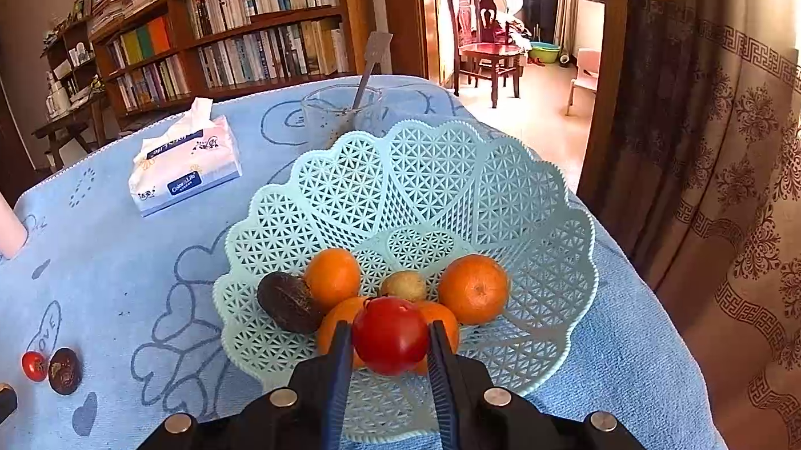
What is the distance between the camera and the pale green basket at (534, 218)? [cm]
I'd say 20.6 centimetres.

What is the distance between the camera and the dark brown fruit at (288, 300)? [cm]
I'd say 17.8 centimetres.

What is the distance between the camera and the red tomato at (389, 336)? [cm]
I'd say 11.0 centimetres.

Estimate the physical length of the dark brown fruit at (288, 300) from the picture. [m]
It measures roughly 0.040 metres.

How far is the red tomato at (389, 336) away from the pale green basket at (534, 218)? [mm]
It's about 140 millimetres.

